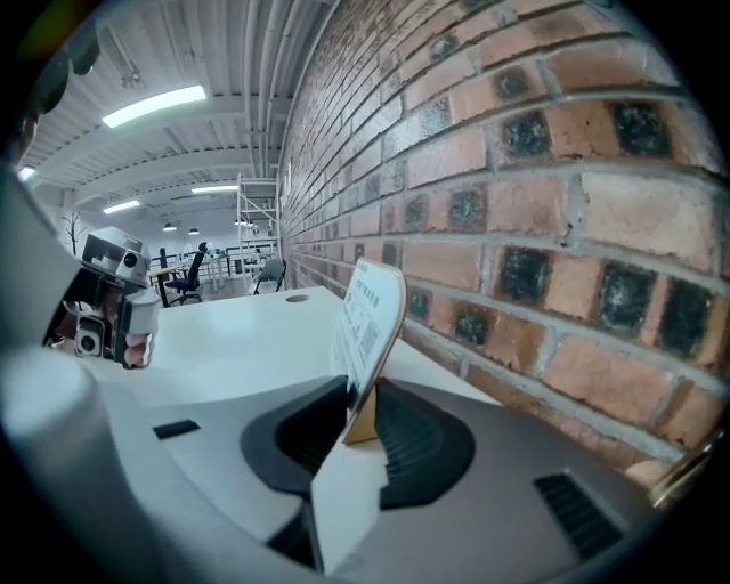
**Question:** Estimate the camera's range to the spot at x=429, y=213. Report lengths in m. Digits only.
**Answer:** 0.19

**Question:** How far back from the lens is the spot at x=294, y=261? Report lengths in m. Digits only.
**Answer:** 1.29

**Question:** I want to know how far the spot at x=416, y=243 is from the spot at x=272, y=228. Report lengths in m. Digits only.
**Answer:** 3.13

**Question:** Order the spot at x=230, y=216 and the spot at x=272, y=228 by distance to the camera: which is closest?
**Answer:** spot at x=272, y=228

